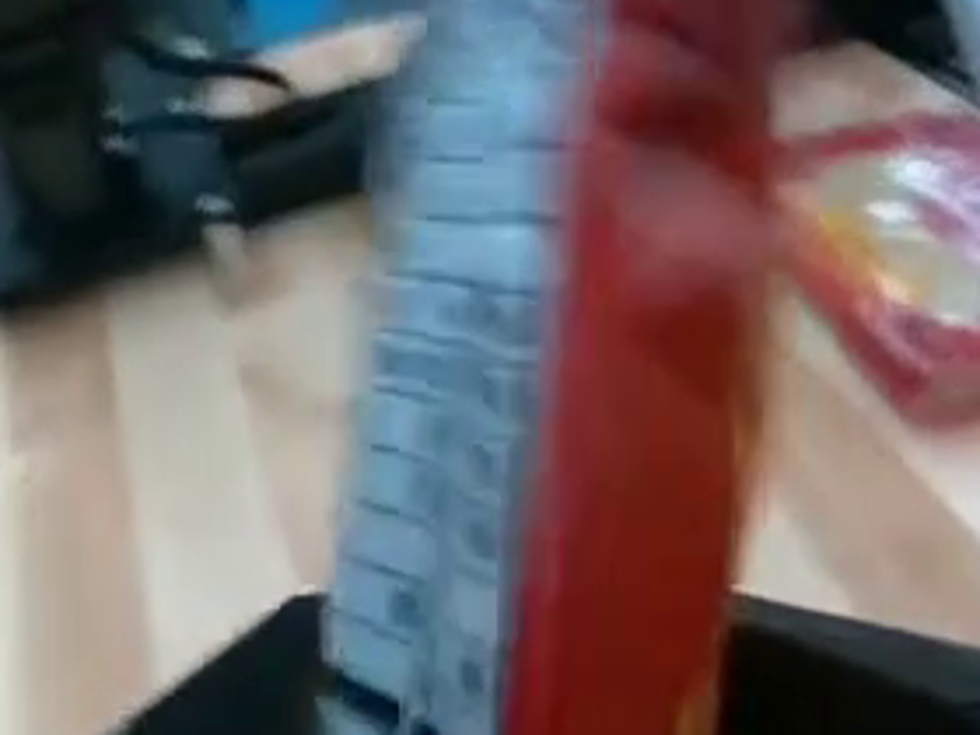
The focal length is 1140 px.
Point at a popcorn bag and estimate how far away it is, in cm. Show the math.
Position in the image: (547, 498)
Edge pixels: (363, 403), (751, 455)
Span in pixels = √((751 − 363)² + (455 − 403)²) = 391 px
True span ≈ 2.4 cm
Distance from the camera = focal length × true span ÷ span in pixels = 1140 × 2.4 ÷ 391 = 7.0 cm
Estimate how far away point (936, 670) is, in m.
0.070
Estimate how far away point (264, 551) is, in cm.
35.0
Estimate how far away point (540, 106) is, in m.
0.067
